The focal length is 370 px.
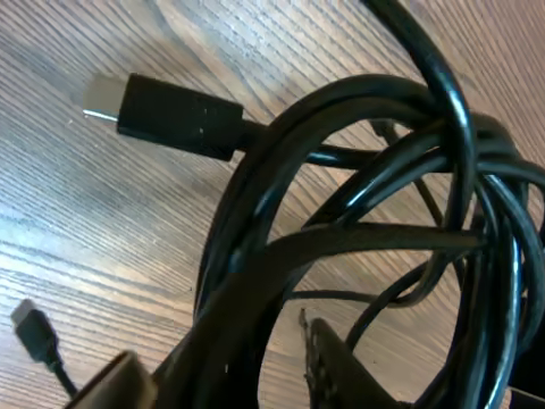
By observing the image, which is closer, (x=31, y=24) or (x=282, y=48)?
(x=31, y=24)

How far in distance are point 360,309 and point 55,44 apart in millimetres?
325

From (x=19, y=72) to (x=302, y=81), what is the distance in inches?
6.80

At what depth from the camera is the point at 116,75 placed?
221 millimetres

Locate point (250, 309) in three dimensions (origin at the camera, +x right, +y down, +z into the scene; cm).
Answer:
(-0.5, 2.3, 8.0)

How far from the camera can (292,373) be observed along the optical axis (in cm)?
37.1

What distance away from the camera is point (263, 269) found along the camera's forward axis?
0.083 m

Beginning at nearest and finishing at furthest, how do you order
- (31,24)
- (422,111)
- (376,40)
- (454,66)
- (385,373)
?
(422,111) < (31,24) < (376,40) < (454,66) < (385,373)

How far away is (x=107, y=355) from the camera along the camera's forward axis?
29.8cm

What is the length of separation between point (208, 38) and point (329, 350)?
0.209 metres

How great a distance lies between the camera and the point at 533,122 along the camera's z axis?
33.1 cm

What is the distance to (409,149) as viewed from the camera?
0.099 m

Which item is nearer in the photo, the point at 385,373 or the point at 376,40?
the point at 376,40

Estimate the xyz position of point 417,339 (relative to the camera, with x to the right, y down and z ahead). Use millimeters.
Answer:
(159, 148, 407)

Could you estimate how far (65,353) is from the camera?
28.6 centimetres

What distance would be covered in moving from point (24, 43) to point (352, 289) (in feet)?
1.014

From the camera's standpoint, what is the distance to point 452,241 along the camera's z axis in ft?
0.352
